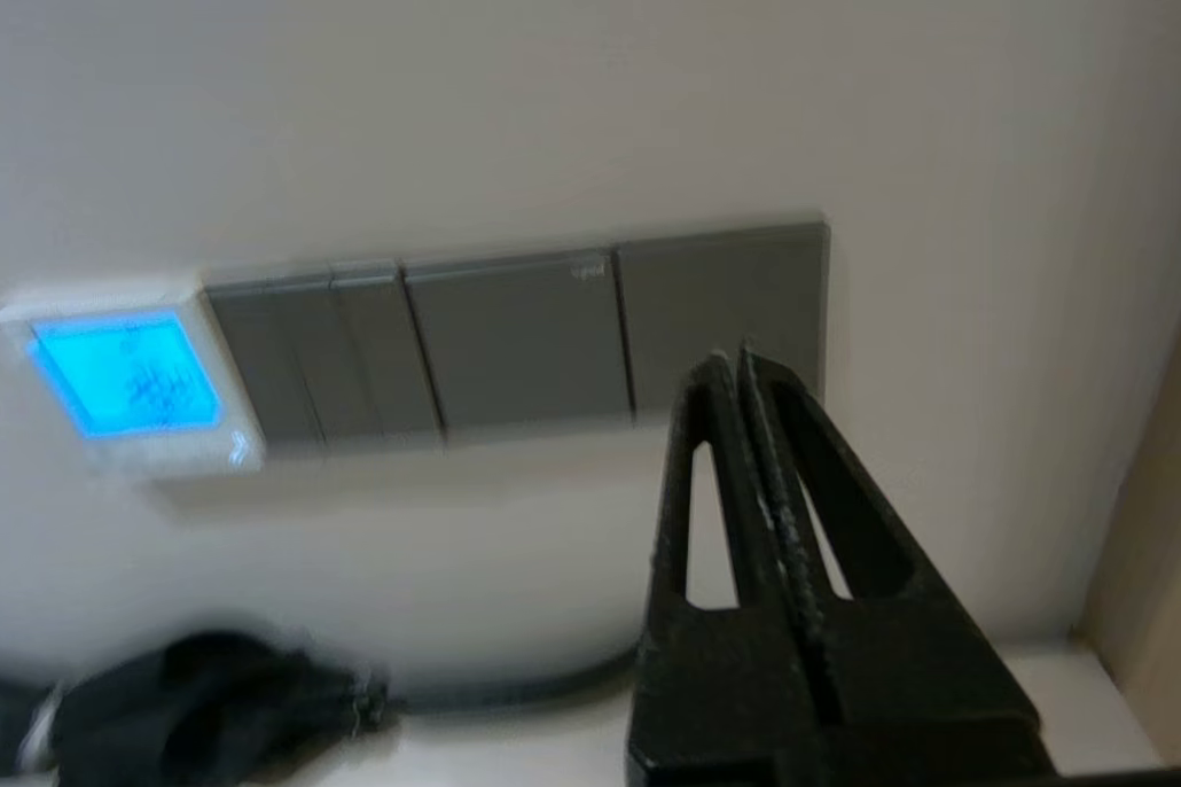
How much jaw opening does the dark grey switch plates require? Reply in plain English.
Somewhere near 8.4 centimeters.
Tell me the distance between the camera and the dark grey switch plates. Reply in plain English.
That's 31.3 centimeters.
